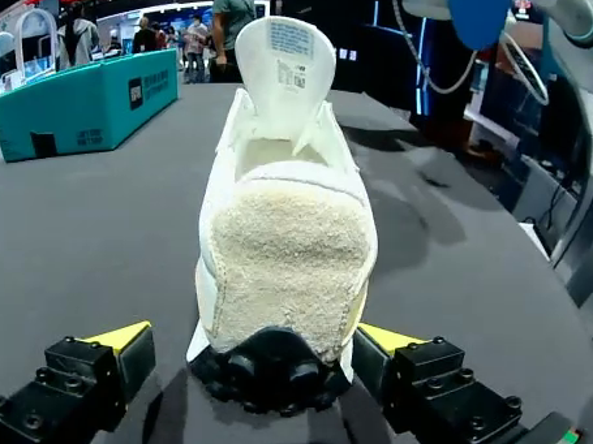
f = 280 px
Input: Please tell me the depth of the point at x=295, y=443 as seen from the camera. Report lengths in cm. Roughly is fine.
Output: 11 centimetres
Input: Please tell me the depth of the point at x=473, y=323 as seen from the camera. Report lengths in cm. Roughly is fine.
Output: 18 centimetres
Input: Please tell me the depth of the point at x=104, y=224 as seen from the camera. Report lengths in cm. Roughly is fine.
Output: 22 centimetres
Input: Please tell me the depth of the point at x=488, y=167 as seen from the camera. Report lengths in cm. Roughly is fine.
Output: 290 centimetres
